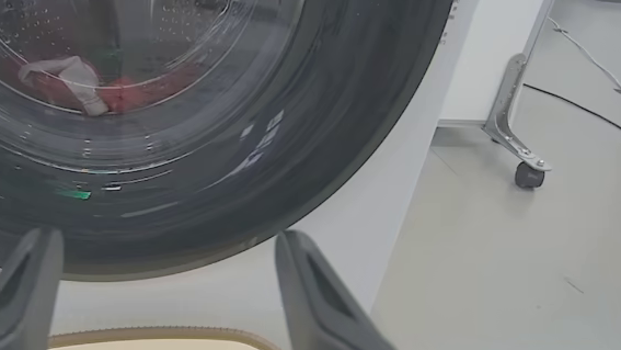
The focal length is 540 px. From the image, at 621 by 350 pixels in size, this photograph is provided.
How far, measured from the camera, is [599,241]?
107.4 centimetres

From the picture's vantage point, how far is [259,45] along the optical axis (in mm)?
410

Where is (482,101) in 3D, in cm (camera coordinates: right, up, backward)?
(35.3, 15.2, -124.2)

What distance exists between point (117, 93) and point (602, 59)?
2069mm

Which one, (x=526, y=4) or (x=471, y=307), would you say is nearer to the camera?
(x=471, y=307)

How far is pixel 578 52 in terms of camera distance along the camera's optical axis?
2.167m

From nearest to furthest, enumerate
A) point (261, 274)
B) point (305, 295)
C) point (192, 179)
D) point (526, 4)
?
point (305, 295) < point (192, 179) < point (261, 274) < point (526, 4)

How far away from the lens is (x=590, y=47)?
7.341ft

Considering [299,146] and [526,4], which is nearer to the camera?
[299,146]

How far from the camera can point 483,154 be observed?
1308mm

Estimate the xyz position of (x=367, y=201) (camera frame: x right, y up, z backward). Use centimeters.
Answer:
(4.9, -2.5, -50.1)

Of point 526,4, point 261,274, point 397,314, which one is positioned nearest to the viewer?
point 261,274

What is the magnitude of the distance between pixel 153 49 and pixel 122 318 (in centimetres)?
25.5

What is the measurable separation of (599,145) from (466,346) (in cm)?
89.2

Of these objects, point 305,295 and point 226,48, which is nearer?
point 305,295

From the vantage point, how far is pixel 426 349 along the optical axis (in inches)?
29.11

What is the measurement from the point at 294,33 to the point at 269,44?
20 mm

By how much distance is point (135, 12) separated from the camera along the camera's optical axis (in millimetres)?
419

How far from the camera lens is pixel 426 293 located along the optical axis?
0.843 meters

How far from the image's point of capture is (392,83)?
393 mm

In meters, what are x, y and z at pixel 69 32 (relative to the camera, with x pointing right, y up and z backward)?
(-0.199, 0.120, -0.415)

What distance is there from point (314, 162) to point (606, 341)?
640 millimetres

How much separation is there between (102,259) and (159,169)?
3.31 inches
